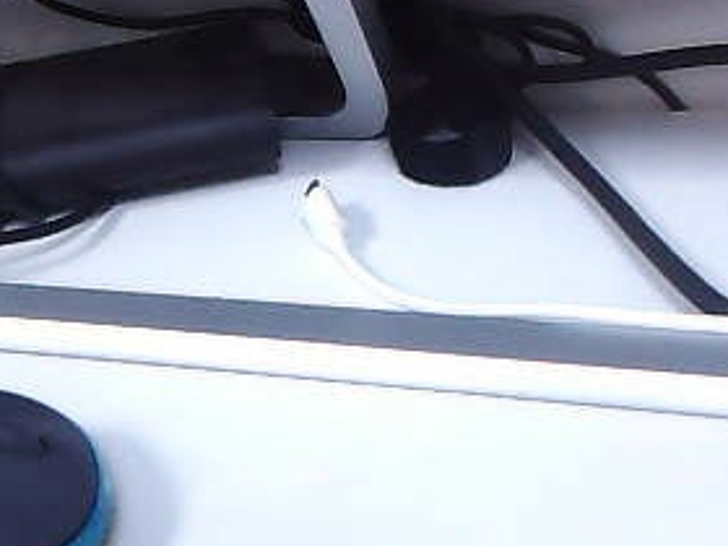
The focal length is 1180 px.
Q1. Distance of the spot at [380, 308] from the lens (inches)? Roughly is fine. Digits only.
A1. 12

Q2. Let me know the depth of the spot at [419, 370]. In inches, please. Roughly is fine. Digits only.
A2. 10

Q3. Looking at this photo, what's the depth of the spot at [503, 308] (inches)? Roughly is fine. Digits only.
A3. 11

